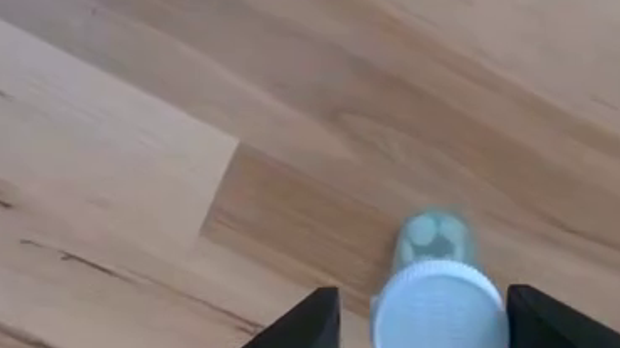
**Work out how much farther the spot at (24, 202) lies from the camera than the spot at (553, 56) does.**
around 1.3 in

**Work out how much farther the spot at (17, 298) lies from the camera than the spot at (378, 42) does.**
around 1.3 in

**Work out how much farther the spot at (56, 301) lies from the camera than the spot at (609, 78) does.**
around 1.6 in

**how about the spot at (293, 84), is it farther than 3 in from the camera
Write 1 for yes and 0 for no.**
1

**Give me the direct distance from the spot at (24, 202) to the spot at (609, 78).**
around 7.1 in

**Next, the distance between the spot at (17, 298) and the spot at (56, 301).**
around 0.5 in

